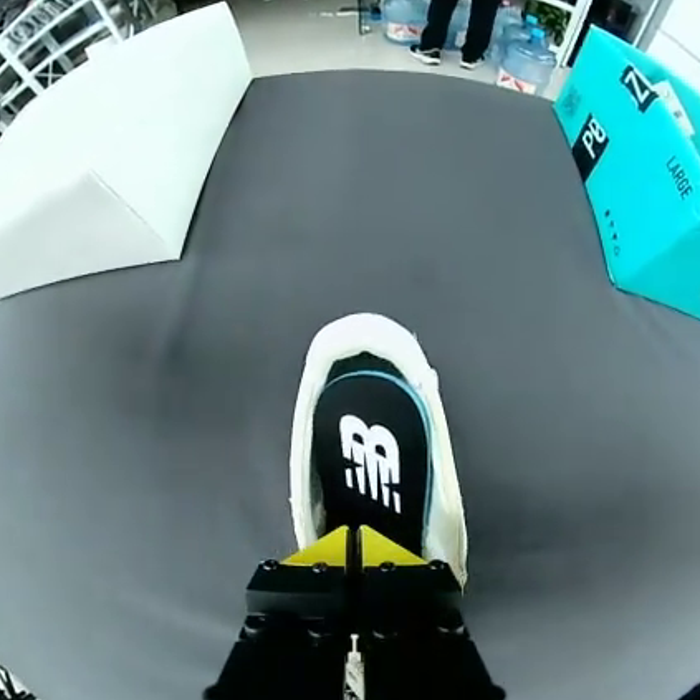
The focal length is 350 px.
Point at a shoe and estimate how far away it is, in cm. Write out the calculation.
Location: (373, 464)
Endpoints: (292, 450), (450, 450)
Span in the image = 450 − 292 = 158 px
Real span ≈ 7.9 cm
Distance = focal length × real span / span in the image = 350 × 7.9 / 158 = 17.5 cm
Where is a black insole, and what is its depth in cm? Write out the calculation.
Location: (369, 427)
Endpoints: (313, 462), (429, 462)
Span in the image = 429 − 313 = 116 px
Real span ≈ 5.9 cm
Distance = focal length × real span / span in the image = 350 × 5.9 / 116 = 17.8 cm
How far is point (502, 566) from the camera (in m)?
0.226
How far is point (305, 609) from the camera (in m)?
0.067
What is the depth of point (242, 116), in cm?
28.5
